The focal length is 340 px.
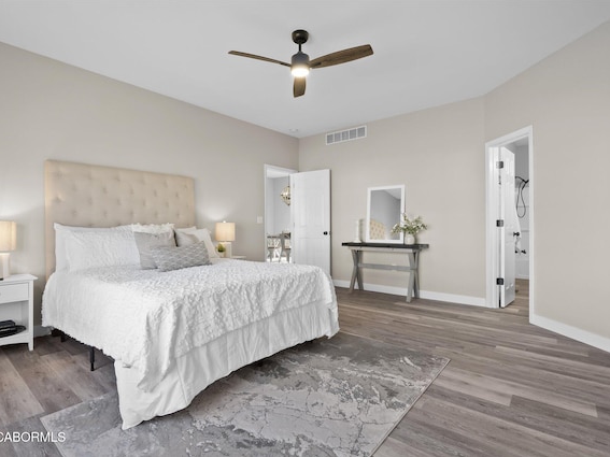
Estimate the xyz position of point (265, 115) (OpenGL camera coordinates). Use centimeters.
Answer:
(-60, 170, -504)

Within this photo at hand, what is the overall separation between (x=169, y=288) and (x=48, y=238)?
6.57 ft

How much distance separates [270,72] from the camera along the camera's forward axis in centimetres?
361

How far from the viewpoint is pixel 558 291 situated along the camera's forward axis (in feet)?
11.3

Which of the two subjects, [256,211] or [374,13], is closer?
[374,13]

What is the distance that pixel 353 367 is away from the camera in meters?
2.59

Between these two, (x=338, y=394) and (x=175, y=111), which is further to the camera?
(x=175, y=111)

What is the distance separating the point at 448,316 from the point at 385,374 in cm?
194

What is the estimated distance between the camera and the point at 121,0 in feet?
7.97

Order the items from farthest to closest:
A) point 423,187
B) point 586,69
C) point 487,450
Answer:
point 423,187 → point 586,69 → point 487,450

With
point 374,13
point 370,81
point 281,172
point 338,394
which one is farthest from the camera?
point 281,172

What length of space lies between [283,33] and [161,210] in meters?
2.46

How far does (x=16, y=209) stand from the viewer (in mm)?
3022

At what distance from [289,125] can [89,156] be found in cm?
304

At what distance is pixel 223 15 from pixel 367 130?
3333 millimetres

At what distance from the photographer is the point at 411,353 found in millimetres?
2884

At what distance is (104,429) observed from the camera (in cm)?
174

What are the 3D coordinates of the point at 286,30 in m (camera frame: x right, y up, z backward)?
(-0.16, 1.69, -2.87)

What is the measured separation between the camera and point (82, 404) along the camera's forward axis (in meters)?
1.98

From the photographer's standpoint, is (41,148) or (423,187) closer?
(41,148)

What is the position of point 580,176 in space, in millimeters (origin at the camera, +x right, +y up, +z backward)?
(2504, 471, -3201)

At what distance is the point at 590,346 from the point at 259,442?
120 inches

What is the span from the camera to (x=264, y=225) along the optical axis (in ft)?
18.5
